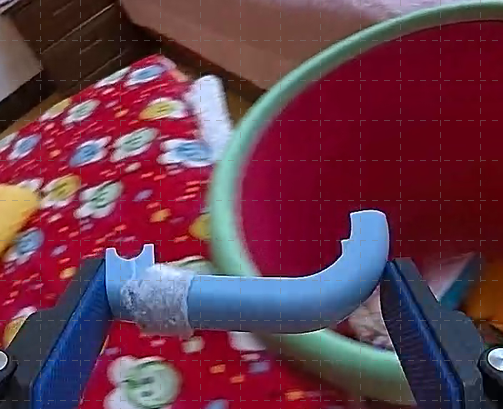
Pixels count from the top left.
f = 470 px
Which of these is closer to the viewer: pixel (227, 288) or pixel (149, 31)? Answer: pixel (227, 288)
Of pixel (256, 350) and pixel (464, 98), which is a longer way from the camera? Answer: pixel (464, 98)
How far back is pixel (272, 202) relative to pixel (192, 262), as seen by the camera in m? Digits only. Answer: 0.041
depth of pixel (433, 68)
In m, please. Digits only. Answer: 0.300
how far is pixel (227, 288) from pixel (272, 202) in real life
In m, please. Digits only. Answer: 0.180
